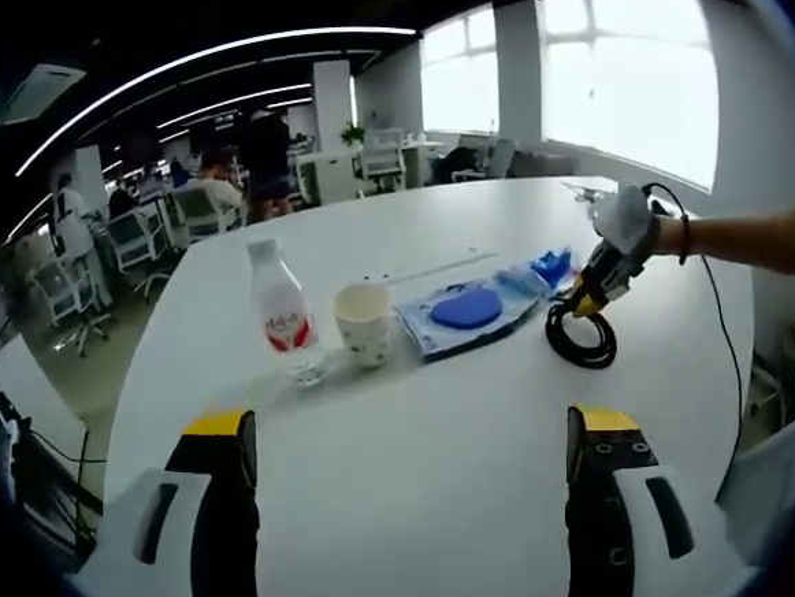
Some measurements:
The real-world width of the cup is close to five centimetres.
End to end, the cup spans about ten centimetres.
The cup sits thirty-four centimetres from the camera.
